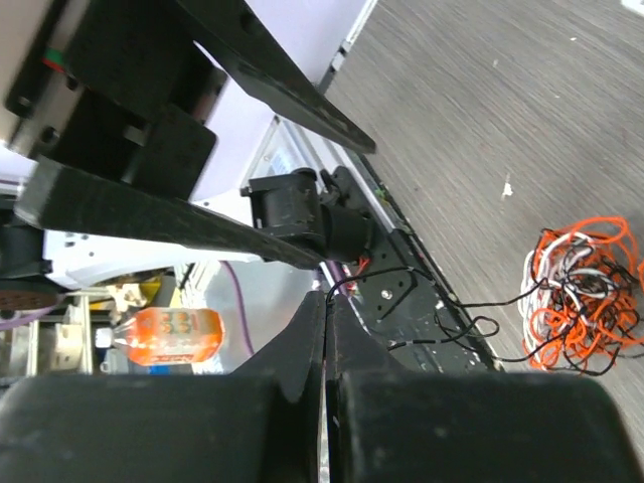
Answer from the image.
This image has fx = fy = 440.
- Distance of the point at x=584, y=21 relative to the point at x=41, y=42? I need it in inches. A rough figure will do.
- 15 in.
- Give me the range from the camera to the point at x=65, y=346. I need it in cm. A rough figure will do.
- 354 cm.
